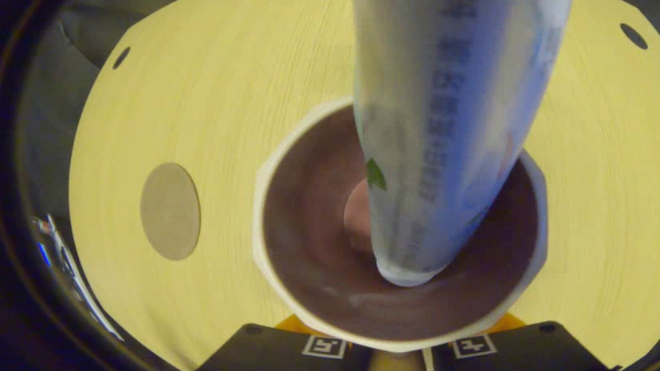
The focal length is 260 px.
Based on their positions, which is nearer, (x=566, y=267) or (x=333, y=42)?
(x=566, y=267)

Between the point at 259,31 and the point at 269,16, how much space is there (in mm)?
25

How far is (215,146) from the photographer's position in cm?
19.3

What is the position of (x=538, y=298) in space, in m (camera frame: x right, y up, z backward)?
(0.136, -0.100, -0.118)

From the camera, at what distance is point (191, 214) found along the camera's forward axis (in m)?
0.192

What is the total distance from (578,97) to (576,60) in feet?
0.167

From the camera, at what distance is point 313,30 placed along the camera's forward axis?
0.185m

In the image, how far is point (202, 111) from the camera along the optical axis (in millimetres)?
203

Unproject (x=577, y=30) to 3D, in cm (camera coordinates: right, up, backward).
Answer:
(24.0, 18.0, -11.4)

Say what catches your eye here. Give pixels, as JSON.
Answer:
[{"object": "cup", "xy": [301, 128]}, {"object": "toothpaste", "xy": [445, 64]}]

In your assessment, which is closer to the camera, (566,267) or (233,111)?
(566,267)

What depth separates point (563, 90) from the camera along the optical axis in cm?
12.3

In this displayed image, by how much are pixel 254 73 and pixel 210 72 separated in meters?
0.062

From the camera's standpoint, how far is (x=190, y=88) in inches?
8.43

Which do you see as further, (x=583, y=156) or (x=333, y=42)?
(x=333, y=42)

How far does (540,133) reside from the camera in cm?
13.0

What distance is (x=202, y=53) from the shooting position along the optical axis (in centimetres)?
22.0

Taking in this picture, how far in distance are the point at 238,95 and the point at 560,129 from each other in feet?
0.849
